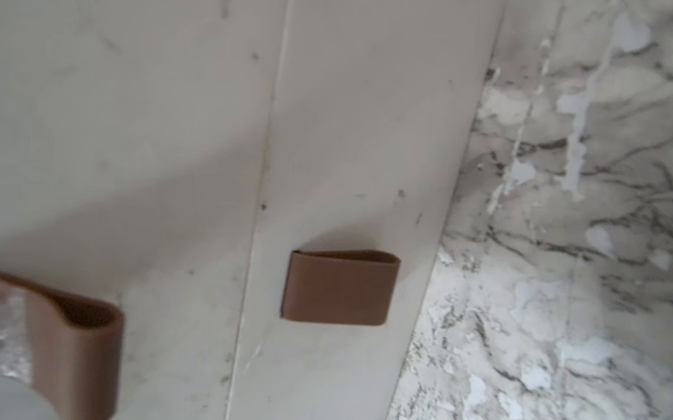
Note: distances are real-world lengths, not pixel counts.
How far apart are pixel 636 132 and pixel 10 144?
0.140 metres

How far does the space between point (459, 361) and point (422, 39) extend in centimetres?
9.9

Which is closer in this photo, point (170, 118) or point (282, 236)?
point (170, 118)

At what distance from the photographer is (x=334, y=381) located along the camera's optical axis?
152 millimetres

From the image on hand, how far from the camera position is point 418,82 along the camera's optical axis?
13.4 cm

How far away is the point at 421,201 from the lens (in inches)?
5.90

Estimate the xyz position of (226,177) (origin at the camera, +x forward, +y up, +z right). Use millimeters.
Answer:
(105, 7, -27)

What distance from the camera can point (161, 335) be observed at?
10.6 cm

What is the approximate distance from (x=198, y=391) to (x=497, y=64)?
0.132 m

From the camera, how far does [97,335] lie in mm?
73

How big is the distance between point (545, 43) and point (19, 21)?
0.131 metres

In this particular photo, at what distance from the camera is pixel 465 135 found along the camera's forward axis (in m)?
0.154

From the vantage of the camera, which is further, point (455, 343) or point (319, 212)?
point (455, 343)

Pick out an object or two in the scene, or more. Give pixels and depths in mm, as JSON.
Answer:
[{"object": "brown handle", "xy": [340, 287], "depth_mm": 129}]

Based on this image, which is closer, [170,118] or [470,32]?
[170,118]

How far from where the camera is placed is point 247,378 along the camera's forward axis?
0.417ft

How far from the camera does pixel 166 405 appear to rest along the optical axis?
11.2 centimetres

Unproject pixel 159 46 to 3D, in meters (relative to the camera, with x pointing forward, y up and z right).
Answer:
(0.088, 0.030, -0.036)
